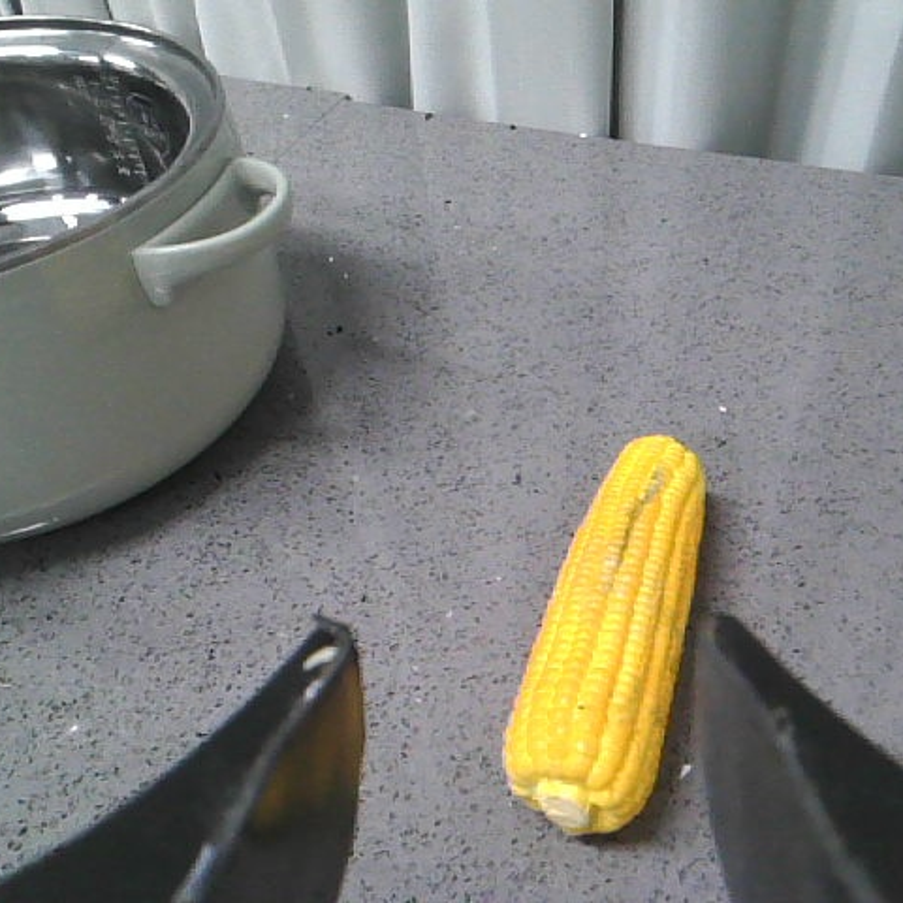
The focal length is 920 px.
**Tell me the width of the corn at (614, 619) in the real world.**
approx. 4.7 cm

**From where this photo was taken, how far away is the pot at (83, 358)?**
approx. 33.3 cm

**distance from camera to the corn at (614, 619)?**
approx. 29.8 cm

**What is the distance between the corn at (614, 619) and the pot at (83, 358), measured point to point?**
approx. 21.0 cm

